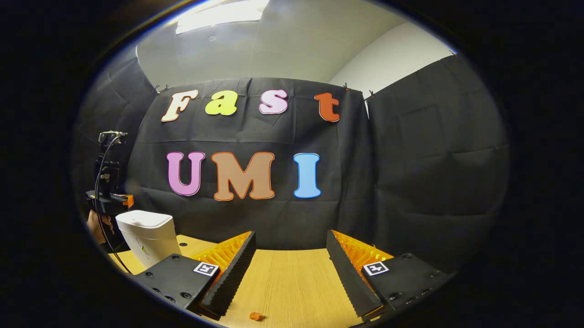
Input: Compared to the surface at (177,108), how much farther from the lens is the surface at (284,64)?
Output: 80.6cm
Input: Guess how far the surface at (344,227) is from the lens.
Output: 86.6cm
Input: So how far is the surface at (284,64) from the surface at (278,247)?
Output: 254.8cm
Input: Checking: how far is the surface at (278,247) from my camera right now?
Output: 83.1cm
